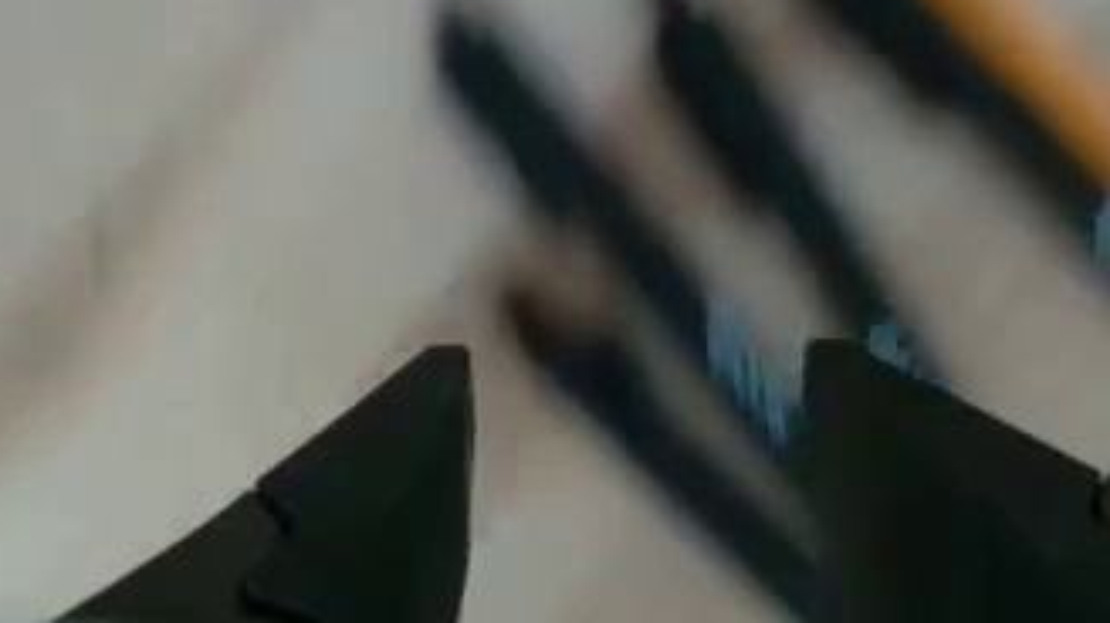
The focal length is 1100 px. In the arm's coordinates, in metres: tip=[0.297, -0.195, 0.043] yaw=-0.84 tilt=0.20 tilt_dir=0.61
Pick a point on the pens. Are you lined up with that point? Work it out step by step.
Pens: at (739, 363)
Spot straight below the gripper: (589, 269)
Gap right in the picture ≈ 0.022 m
Gap up in the picture ≈ -0.014 m
Picture right, in the arm's axes = (cos(yaw), sin(yaw)) = (cos(-0.84), sin(-0.84)) = (0.667, -0.745)
Picture up, in the arm's axes = (-sin(yaw), cos(yaw)) = (0.745, 0.667)
Move = gap right × picture right + gap up × picture up = 0.022 × (0.667, -0.745) + (-0.014) × (0.745, 0.667) = (0.004, -0.026) m
Target = tip + move = (0.297, -0.195) + (0.004, -0.026) = (0.301, -0.221) m
Distance to move = √(0.004² + (-0.026)²) = 0.026 m
Lined up (within 0.02 m)? 0.026 ≥ 0.02, so no
